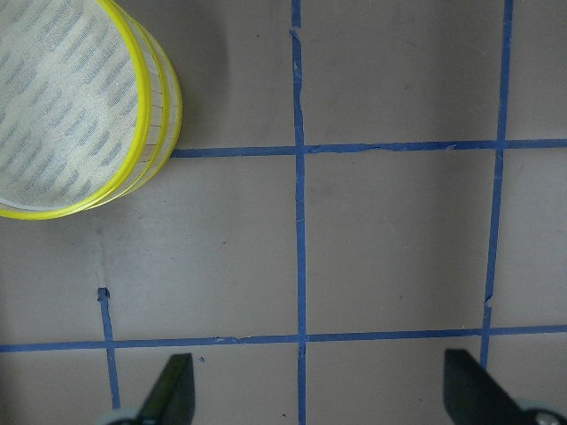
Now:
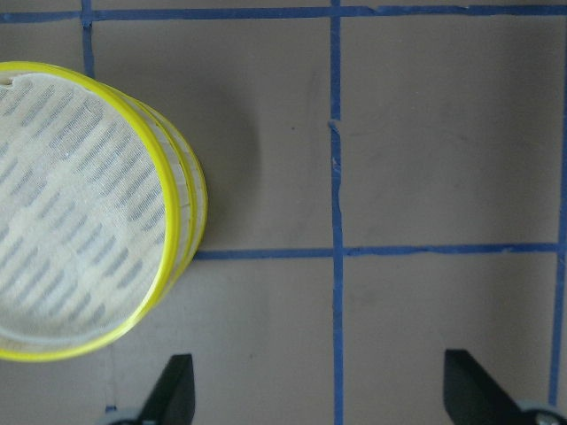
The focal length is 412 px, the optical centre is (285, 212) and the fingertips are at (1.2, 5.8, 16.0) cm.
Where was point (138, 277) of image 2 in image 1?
[119, 156]
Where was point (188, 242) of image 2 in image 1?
[161, 129]
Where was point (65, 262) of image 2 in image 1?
[55, 143]
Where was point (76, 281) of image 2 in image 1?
[65, 159]
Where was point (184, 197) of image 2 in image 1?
[156, 84]
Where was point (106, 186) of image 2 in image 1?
[88, 75]
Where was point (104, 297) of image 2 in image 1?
[90, 174]
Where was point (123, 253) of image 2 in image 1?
[105, 135]
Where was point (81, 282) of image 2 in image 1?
[70, 160]
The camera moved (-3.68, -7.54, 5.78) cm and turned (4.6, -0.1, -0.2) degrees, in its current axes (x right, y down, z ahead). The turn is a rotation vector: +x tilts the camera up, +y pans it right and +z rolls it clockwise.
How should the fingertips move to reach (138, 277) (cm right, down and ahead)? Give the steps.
In image 1: (119, 156)
Lens distortion: small
Without the rotation = (119, 156) rotated by (-4.6, 0.1, 0.2) degrees = (121, 189)
Parallax in y = 189 - 277 = -88 px
Pixels from centre = 189 - 212 = -23 px
Depth = (focal length × move down - pixels from centre × move ahead) / parallax = (412 × (-7.54) - (-23) × 5.78) / (-88) = (-3106.48 - (-132.94)) / (-88) = -2973.54 / (-88) = 33.8 cm
Right of the camera = (x - centre x) × depth / focal length = (138 - 285) × 33.8 / 412 = -12.1 cm
Down from the camera = (y - centre y) × depth / focal length = (277 - 212) × 33.8 / 412 = 5.3 cm
From the fingertips = (right, down, depth) - fingertips = (-12.1, 5.3, 33.8) - (1.2, 5.8, 16.0) = (-13.3, -0.5, 17.8) cm
Is that point where the fingertips would close? no
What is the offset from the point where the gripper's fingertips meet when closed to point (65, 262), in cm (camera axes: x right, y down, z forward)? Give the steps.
In image 1: (55, 143)
Lens distortion: small
Without the rotation = (55, 143) rotated by (-4.6, 0.1, 0.2) degrees = (58, 176)
Parallax in y = 176 - 262 = -86 px
Pixels from centre = 176 - 212 = -36 px
Depth = (focal length × move down - pixels from centre × move ahead) / parallax = (412 × (-7.54) - (-36) × 5.78) / (-86) = (-3106.48 - (-208.08)) / (-86) = -2898.4 / (-86) = 33.7 cm
Right of the camera = (x - centre x) × depth / focal length = (65 - 285) × 33.7 / 412 = -18.0 cm
Down from the camera = (y - centre y) × depth / focal length = (262 - 212) × 33.7 / 412 = 4.1 cm
From the fingertips = (right, down, depth) - fingertips = (-18.0, 4.1, 33.7) - (1.2, 5.8, 16.0) = (-19.2, -1.7, 17.7) cm
Is that point where the fingertips would close? no
